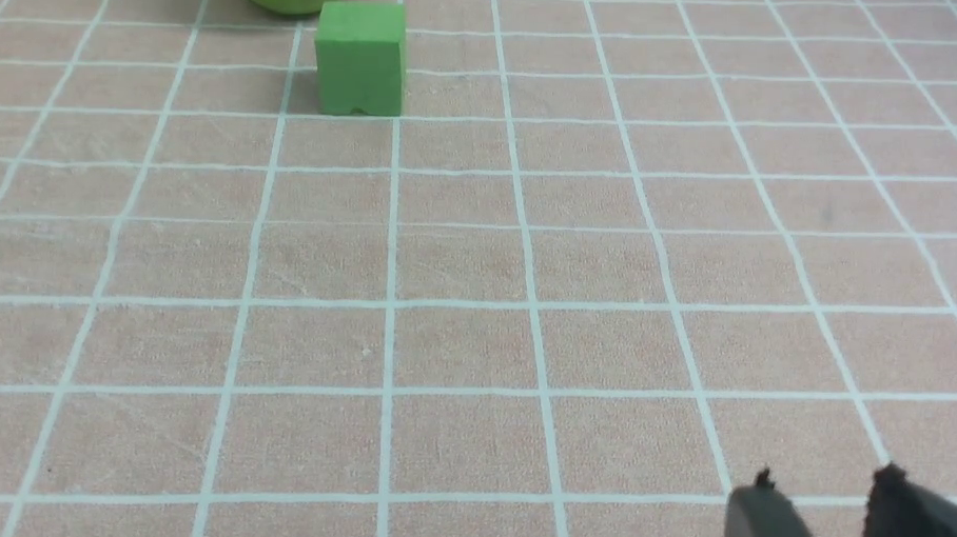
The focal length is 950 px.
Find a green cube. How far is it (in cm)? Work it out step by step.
Location: (360, 57)
Opposite edges: (358, 114), (361, 1)
Apparent size = √((361 - 358)² + (114 - 1)²) = 113 px
Real size ≈ 4.8 cm
Distance from the camera = focal length × real size / apparent size = 950 × 4.8 / 113 = 40.4 cm
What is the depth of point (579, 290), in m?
0.33
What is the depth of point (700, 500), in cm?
26.6
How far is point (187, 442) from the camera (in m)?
0.27
